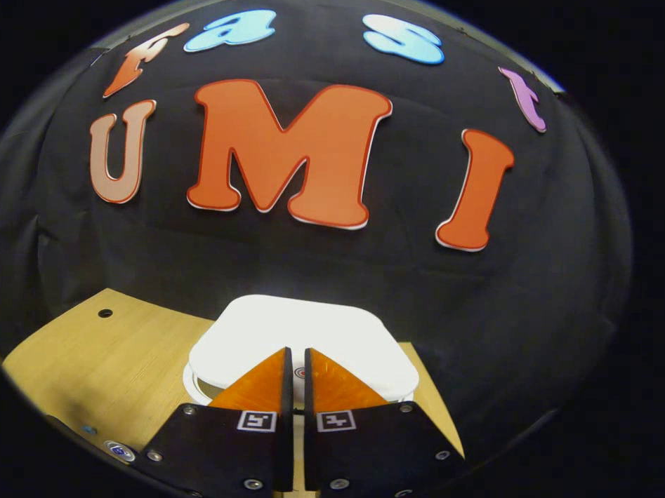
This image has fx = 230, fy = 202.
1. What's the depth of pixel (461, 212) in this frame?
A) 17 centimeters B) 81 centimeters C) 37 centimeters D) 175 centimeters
C
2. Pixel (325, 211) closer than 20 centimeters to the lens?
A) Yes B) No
B
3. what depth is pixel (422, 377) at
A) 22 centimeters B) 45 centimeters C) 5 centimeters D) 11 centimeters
B
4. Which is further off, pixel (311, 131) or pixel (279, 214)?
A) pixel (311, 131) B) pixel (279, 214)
B
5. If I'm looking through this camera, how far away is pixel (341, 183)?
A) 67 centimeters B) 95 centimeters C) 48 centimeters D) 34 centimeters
D
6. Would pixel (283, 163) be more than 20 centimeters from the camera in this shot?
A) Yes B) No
A
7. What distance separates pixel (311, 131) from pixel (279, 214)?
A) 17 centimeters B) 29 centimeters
A
